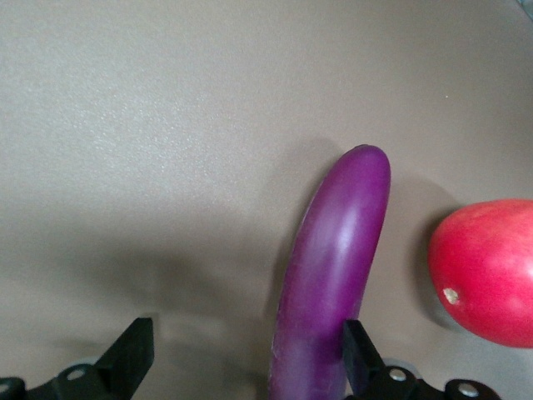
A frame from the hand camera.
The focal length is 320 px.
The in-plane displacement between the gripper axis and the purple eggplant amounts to 1.4 inches right and 1.3 inches up.
